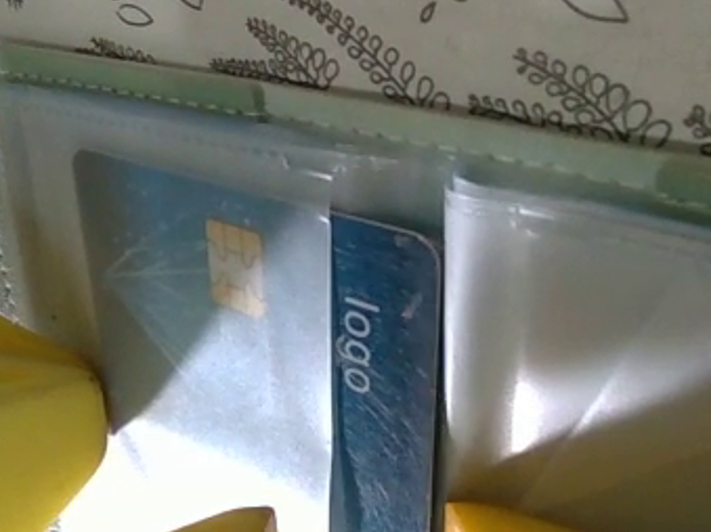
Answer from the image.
How far does the camera sit from the blue card at (378, 419) (meters)?
about 0.095 metres
What's the range from the camera to pixel (288, 378) (meters)?
about 0.102 metres
Find the depth of pixel (533, 340). [meters]
about 0.080 metres
What distance separates pixel (550, 528) from the camera (meters)?
about 0.082 metres
For this image, determine the depth of pixel (485, 26). [meters]
about 0.074 metres
Checking: how far is pixel (485, 78) from my camera right now (meters)?
about 0.076 metres
Pixel (120, 380) — depth (meters)?
about 0.124 metres
Could you estimate how far pixel (418, 40) is from the camera (meters)?
about 0.079 metres
